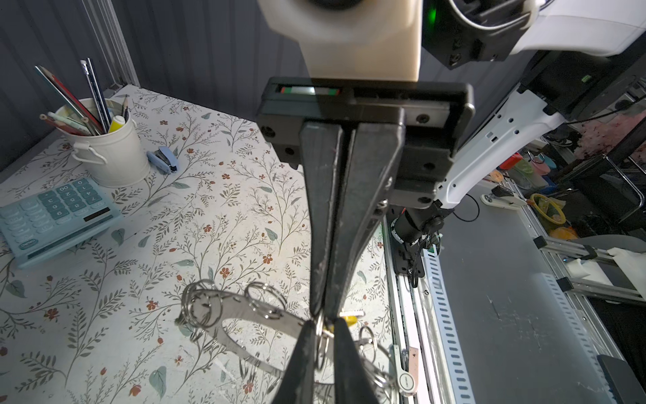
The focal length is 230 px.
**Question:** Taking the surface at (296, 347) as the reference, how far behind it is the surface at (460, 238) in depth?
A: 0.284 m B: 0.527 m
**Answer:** B

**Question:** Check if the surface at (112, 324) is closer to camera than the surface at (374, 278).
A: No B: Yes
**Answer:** B

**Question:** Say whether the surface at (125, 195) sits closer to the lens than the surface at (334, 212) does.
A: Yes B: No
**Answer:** B

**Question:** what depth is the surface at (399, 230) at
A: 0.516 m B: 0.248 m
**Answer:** A

